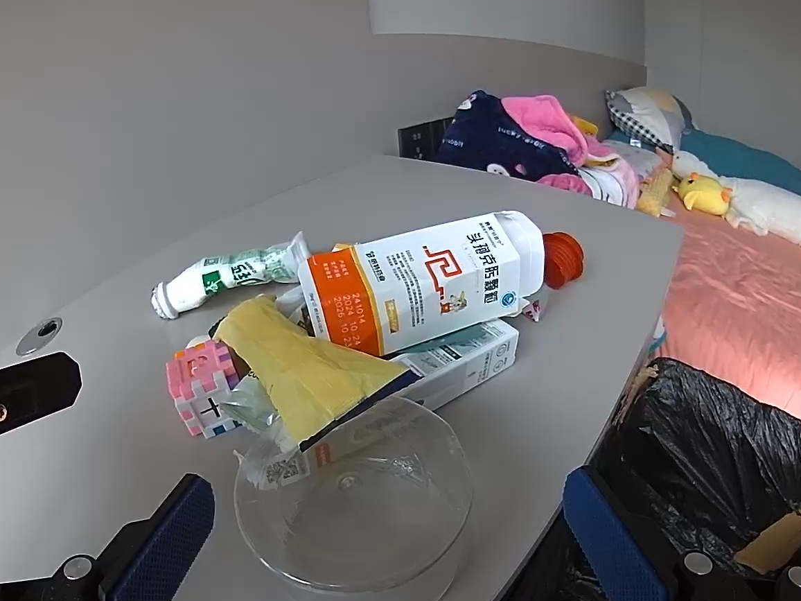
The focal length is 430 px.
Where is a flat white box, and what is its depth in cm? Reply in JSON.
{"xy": [468, 361], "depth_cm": 22.8}
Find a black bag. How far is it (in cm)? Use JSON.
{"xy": [734, 479], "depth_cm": 33.7}
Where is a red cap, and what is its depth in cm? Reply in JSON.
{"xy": [562, 258], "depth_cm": 30.2}
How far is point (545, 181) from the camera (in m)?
0.595
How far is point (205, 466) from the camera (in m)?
0.220
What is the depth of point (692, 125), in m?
1.500
